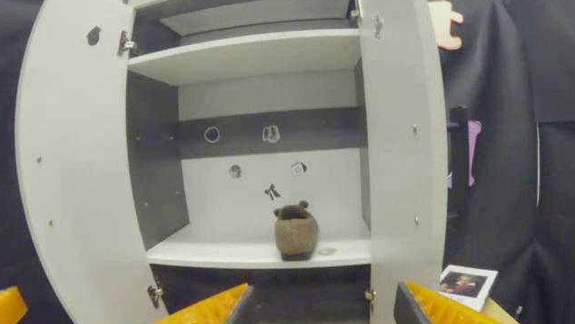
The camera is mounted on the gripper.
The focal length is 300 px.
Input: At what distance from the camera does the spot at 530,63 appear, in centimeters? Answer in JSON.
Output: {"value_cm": 80.4}
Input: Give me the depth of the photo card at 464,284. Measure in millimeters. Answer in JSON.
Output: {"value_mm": 628}
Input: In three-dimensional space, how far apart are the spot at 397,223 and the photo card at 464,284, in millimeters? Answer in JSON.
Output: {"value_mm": 560}
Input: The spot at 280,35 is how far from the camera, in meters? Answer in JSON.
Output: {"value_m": 0.465}
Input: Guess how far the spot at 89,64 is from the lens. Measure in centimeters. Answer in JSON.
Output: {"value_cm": 37.3}
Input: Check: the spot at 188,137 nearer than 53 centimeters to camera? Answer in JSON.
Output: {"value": false}
